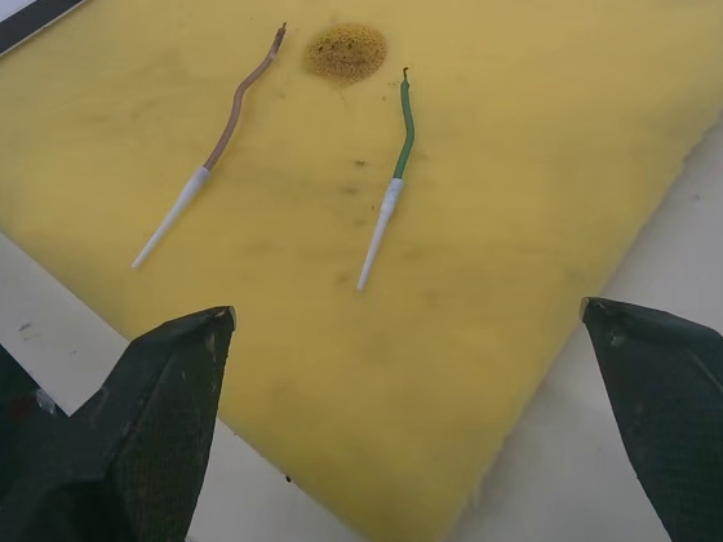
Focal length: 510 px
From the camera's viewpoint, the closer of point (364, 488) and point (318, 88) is point (364, 488).
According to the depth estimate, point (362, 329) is 0.17 meters from the camera.
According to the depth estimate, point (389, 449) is 0.15 meters from the camera.
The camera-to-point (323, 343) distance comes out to 0.17 meters.
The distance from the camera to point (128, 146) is 0.21 meters.
